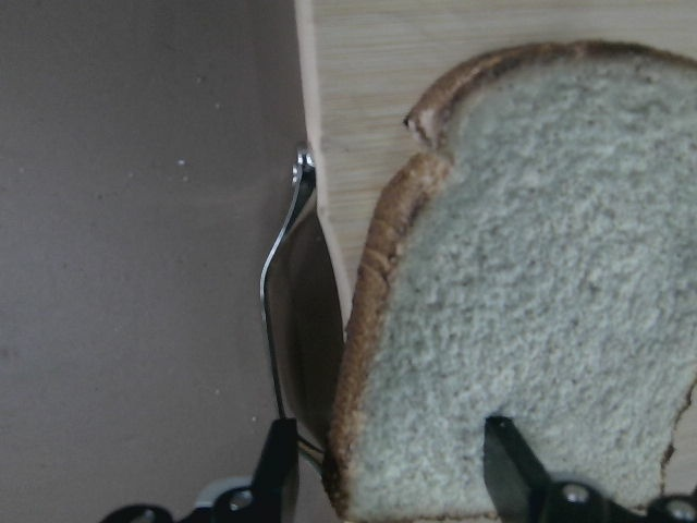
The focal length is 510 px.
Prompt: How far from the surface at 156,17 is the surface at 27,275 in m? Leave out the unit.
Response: 0.074

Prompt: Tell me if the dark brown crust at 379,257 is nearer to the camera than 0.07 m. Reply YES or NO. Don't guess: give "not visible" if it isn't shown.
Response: NO.

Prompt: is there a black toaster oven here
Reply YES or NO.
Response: NO.

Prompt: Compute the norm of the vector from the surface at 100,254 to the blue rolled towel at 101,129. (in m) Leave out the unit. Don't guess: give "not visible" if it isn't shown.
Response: not visible

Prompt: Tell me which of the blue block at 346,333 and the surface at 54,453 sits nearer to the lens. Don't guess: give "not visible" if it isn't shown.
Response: not visible

